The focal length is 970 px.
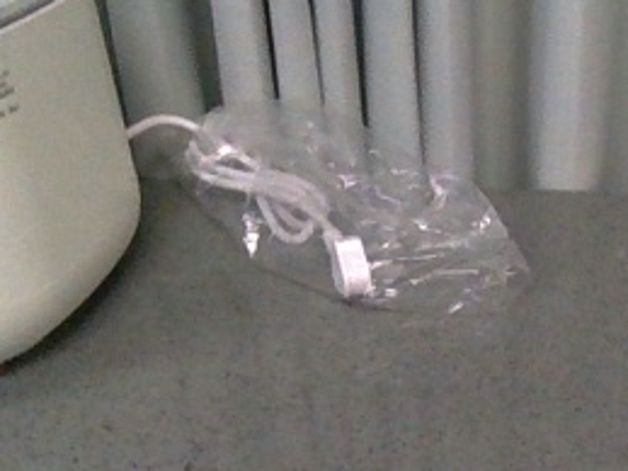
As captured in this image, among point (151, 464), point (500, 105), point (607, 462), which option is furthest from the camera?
point (500, 105)

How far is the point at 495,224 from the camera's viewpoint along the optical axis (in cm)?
54.8

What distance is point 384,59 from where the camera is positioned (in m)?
0.657

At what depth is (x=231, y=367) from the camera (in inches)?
20.01

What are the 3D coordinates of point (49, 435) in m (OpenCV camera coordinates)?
(-0.121, 0.094, 0.472)

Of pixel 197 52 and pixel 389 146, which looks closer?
pixel 389 146

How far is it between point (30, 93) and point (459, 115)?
29.8cm

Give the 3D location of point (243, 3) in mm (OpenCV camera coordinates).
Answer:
(-42, -150, 659)

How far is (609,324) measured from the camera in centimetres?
51.4

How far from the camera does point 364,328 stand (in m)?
0.532

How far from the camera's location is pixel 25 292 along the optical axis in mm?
488

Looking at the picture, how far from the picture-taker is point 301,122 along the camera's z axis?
0.646 m

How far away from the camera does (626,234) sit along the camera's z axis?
0.608 metres

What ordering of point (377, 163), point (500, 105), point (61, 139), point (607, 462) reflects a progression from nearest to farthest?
point (607, 462), point (61, 139), point (377, 163), point (500, 105)

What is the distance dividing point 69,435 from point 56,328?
0.330ft

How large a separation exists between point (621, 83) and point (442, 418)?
321mm

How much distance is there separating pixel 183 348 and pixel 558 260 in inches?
9.01

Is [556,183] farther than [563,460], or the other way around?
[556,183]

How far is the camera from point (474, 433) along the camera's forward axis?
44.0cm

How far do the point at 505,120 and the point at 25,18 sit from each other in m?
0.339

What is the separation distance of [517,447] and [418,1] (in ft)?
1.066

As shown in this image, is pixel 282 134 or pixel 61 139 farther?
pixel 282 134

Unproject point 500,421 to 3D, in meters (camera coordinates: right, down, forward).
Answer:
(0.088, 0.087, 0.445)
